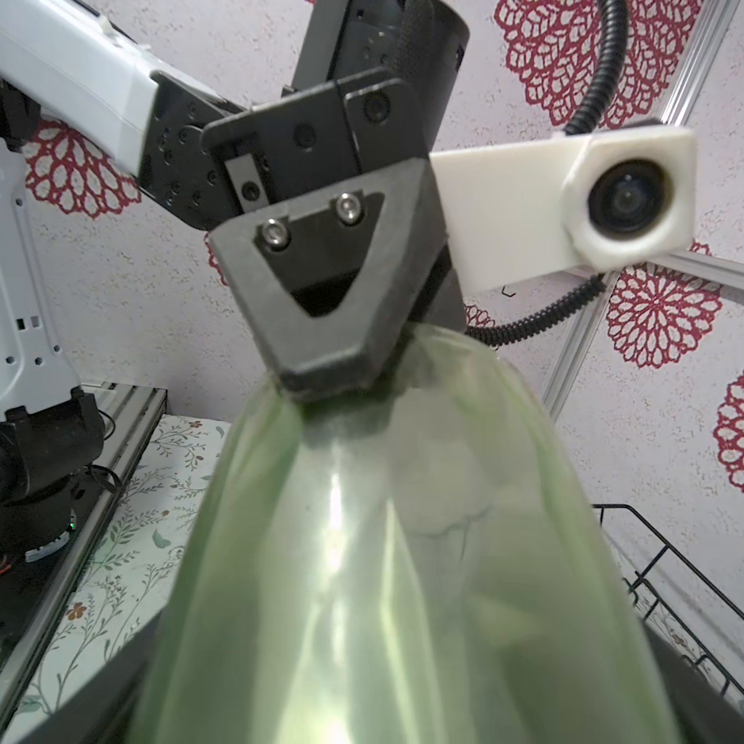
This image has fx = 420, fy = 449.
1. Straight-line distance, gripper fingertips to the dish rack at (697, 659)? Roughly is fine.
57 millimetres
